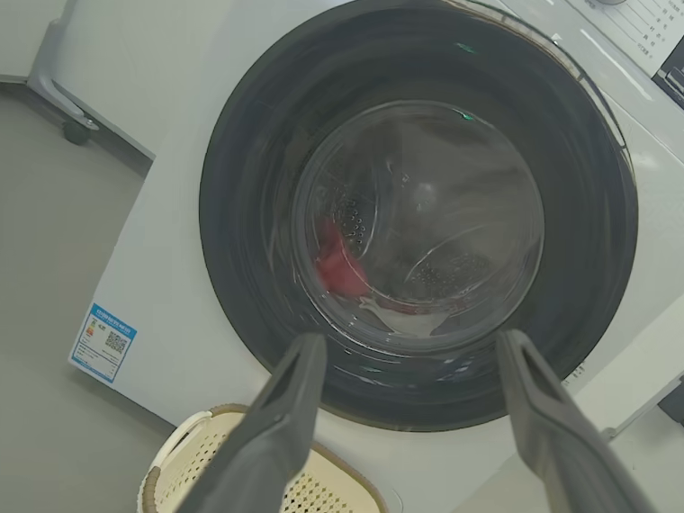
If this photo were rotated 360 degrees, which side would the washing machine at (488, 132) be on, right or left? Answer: right
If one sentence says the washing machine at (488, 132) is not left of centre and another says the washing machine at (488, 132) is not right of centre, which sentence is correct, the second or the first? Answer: the first
